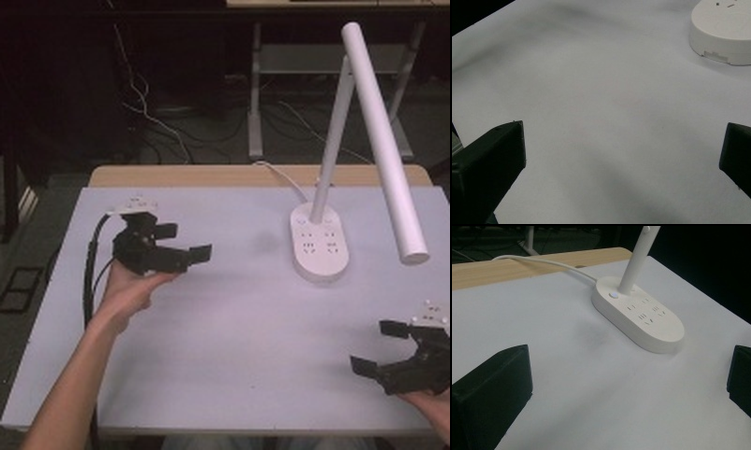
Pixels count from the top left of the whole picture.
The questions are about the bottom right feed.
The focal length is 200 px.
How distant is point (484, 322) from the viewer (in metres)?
0.266

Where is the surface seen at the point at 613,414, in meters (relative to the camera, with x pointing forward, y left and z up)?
(0.229, -0.015, -0.088)

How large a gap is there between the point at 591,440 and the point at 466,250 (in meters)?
1.834

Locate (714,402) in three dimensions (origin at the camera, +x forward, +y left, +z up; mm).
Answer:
(284, -163, -94)

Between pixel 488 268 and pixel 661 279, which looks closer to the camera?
pixel 488 268

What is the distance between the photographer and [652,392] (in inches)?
10.46

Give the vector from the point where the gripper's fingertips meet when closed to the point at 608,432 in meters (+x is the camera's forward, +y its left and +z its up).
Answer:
(0.101, 0.007, -0.093)

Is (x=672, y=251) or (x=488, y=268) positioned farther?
(x=672, y=251)

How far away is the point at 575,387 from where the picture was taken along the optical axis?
24.0 cm

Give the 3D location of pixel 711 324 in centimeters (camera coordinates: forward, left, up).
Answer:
(43.5, -24.2, 3.0)

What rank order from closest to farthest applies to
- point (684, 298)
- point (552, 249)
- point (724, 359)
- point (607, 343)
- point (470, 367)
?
point (470, 367)
point (607, 343)
point (724, 359)
point (684, 298)
point (552, 249)

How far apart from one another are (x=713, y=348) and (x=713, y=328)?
2.68 inches

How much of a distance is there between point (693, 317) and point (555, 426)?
0.361 m

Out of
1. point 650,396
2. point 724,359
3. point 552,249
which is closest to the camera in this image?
point 650,396

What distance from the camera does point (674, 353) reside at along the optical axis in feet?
1.090

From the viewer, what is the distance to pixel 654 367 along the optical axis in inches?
11.69

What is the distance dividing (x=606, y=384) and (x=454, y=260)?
167.4 centimetres

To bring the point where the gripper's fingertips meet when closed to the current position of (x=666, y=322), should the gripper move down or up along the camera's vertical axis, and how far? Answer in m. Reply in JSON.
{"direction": "up", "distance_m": 0.033}

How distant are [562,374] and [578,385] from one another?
24 millimetres

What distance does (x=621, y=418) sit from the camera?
229 millimetres

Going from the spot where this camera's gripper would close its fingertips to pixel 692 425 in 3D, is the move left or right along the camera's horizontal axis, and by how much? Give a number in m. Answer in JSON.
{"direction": "right", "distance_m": 0.100}

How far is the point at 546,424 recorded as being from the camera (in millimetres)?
203

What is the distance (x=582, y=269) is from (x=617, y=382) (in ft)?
0.908

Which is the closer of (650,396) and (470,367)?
(470,367)

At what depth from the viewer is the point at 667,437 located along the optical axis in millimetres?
228

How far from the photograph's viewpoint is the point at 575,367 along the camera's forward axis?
10.17 inches

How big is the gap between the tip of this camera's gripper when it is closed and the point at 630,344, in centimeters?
20.5
